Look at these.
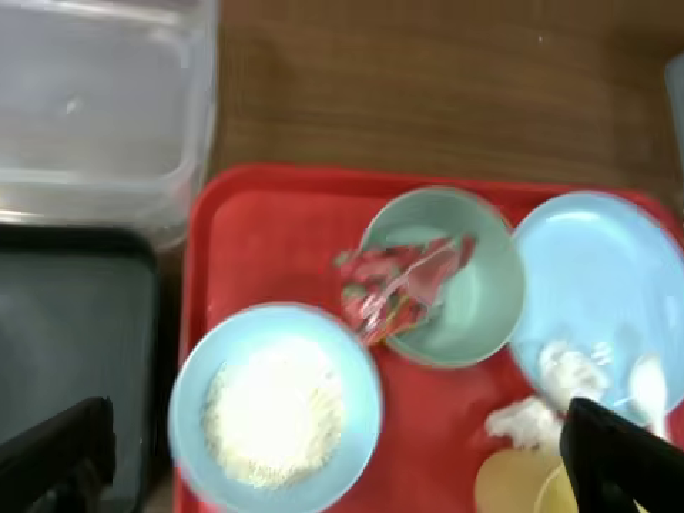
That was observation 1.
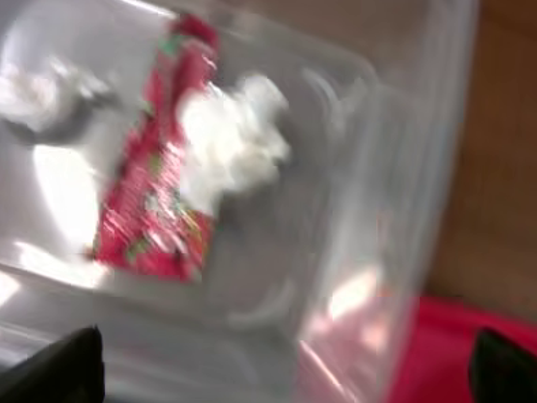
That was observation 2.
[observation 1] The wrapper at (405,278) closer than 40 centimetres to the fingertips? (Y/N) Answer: Y
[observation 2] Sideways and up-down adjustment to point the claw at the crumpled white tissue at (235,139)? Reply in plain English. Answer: Before approaching the crumpled white tissue at (235,139), the arm must first move 2.7 centimetres left and 0.0 centimetres up.
